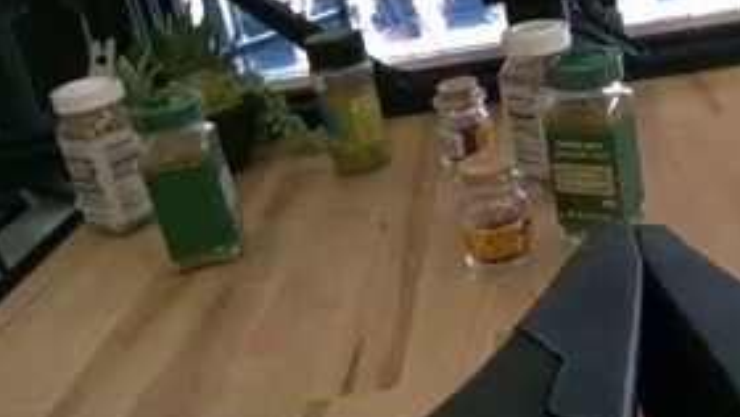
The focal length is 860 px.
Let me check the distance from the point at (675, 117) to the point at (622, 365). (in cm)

The distance is about 61.0 centimeters.

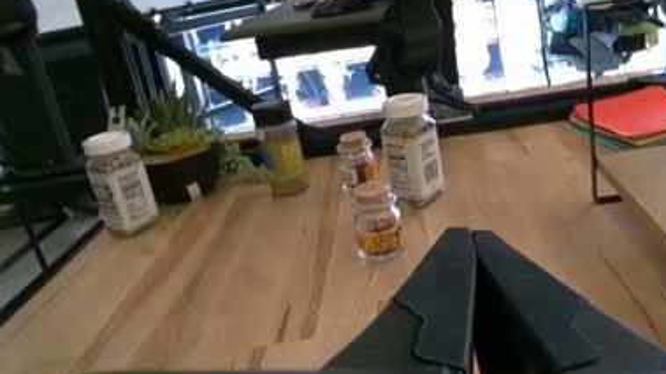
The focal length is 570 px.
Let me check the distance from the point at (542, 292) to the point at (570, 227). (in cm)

The distance is about 43.4 centimeters.

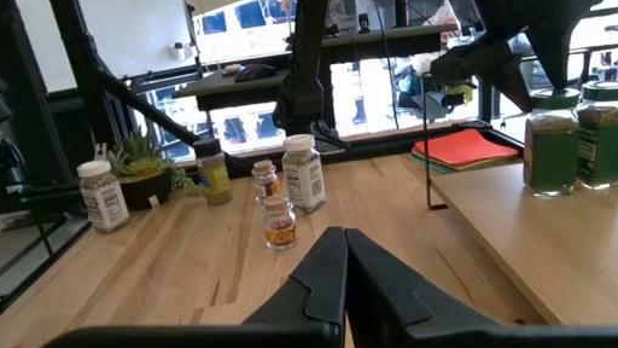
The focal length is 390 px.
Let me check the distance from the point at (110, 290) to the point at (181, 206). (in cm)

The distance is about 23.9 centimeters.

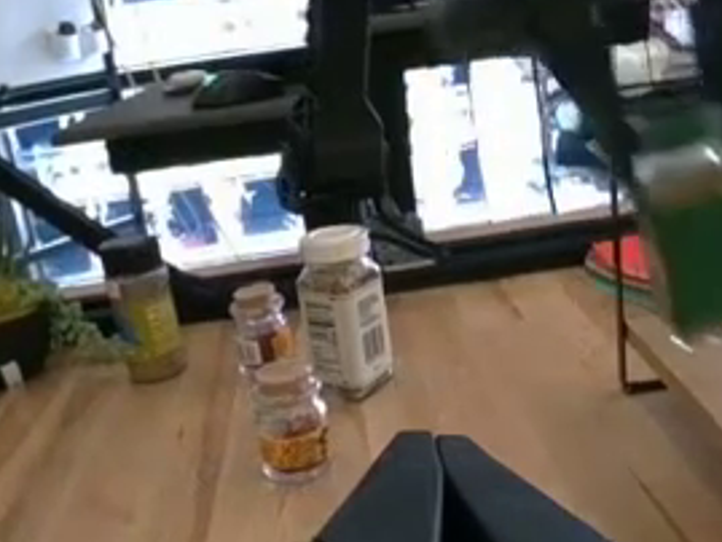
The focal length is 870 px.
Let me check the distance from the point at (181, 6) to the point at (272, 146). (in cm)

The distance is about 27.8 centimeters.

